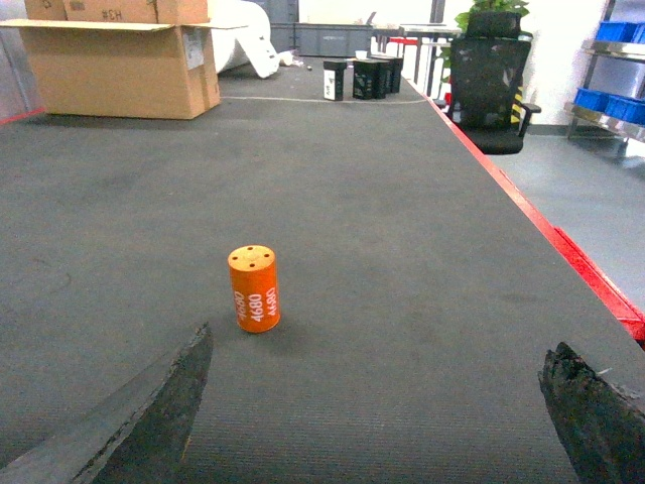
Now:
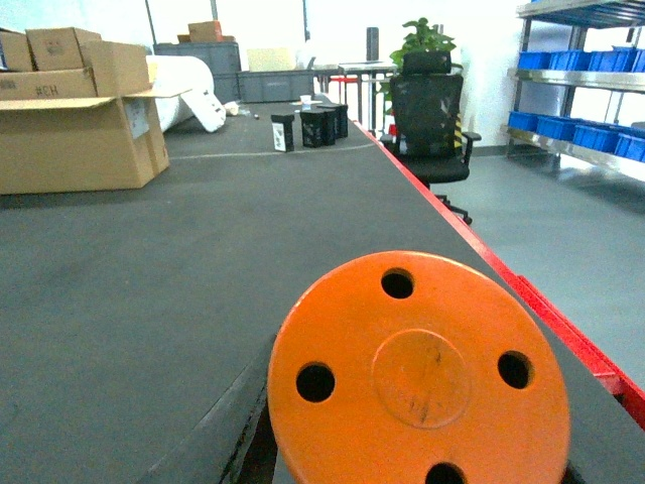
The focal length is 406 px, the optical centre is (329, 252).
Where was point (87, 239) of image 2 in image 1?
[138, 156]
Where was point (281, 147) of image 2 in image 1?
[330, 95]
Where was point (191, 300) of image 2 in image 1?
[229, 214]
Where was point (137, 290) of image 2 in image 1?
[180, 201]
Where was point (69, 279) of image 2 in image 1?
[120, 186]
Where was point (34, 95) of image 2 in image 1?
[100, 18]
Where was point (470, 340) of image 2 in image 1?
moved
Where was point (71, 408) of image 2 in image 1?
[115, 283]
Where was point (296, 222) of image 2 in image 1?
[337, 160]
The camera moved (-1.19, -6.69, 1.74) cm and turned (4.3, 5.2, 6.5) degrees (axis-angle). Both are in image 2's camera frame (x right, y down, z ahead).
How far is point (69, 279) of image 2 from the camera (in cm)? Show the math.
In image 1: (120, 186)
Lens distortion: small
Without the rotation = (120, 186) rotated by (-4.3, -5.2, -6.5) degrees = (68, 241)
Disparity in y = 241 - 279 = -38 px
Pixels from centre = 241 - 252 = -11 px
Depth = (focal length × move down - pixels from centre × move ahead) / disparity = (406 × (-6.69) - (-11) × 1.74) / (-38) = (-2716.14 - (-19.14)) / (-38) = -2697 / (-38) = 71.0 cm
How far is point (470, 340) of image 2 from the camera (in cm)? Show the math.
In image 1: it moved, so can't triangulate
Depth ≈ 6.8 cm
